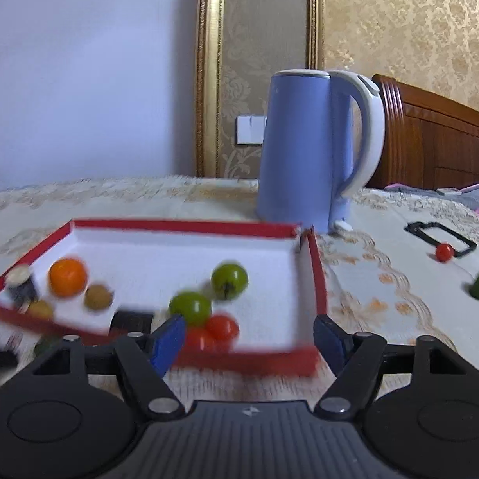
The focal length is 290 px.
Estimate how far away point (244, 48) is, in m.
0.754
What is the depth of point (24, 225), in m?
0.418
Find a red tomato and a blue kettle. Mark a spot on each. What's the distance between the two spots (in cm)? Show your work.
Red tomato: at (221, 327), depth ~ 20.8 cm
Blue kettle: at (311, 175), depth ~ 37.5 cm
Offset in the image plane ~ 18.5 cm
Depth offset = 37.5 - 20.8 = 16.7 cm
Total distance = sqrt(offset in the image plane**2 + depth offset**2) = sqrt(18.5**2 + 16.7**2) = 24.9 cm
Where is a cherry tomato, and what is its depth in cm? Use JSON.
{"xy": [445, 251], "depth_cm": 33.8}
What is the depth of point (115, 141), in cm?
88.7
